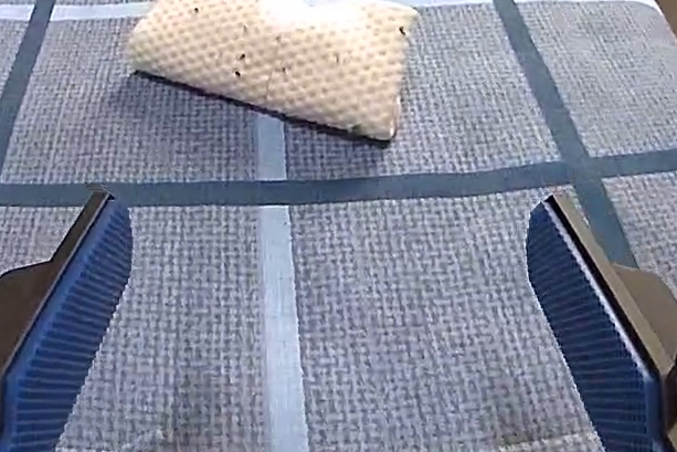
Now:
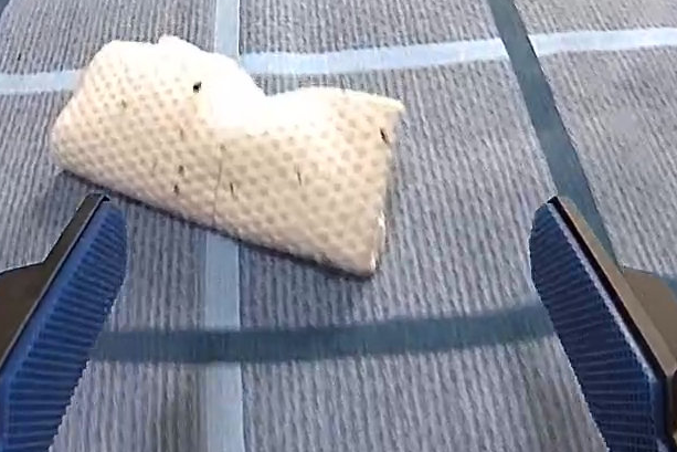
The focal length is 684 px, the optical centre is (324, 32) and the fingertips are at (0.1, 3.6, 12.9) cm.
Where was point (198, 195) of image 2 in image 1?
[255, 78]
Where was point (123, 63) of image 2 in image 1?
out of view
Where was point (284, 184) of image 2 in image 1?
[325, 66]
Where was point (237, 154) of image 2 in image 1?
[290, 43]
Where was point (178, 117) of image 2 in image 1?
[242, 18]
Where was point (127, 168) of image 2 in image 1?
[196, 60]
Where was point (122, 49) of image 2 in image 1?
out of view
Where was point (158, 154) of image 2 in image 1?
[224, 47]
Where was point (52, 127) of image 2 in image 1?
[128, 36]
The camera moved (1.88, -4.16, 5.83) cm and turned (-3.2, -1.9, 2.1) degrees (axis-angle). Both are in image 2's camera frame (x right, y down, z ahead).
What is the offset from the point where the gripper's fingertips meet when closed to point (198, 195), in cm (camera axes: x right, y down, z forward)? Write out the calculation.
Same point in image 1: (255, 78)
Lens distortion: small
With the camera's turn undone = (255, 78) rotated by (3.2, 1.9, -2.1) degrees = (279, 42)
Shift in y = 42 − 195 = -153 px
Pixels from centre = 42 − 32 = 10 px
Depth = (focal length × move down − pixels from centre × move ahead) ÷ shift = (684 × (-4.16) − 10 × 5.83) ÷ (-153) = (-2845.44 − 58.3) ÷ (-153) = -2903.74 ÷ (-153) = 19.0 cm
Right of the camera ≈ -3.6 cm
Down from the camera ≈ 4.7 cm
Offset = (right, down, depth) − fingertips = (-3.6, 4.7, 19.0) − (0.1, 3.6, 12.9) = (-3.7, 1.1, 6.1) cm
Would closing now pinch that exact spot? no
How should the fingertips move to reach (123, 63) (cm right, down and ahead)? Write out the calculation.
Same point in image 1: out of view, so can't triangulate
Depth ≈ 20.4 cm
Right of the camera ≈ -6.2 cm
Down from the camera ≈ 0.9 cm
Offset = (right, down, depth) − fingertips = (-6.2, 0.9, 20.4) − (0.1, 3.6, 12.9) = (-6.3, -2.7, 7.5) cm
Would closing now pinch that exact spot? no
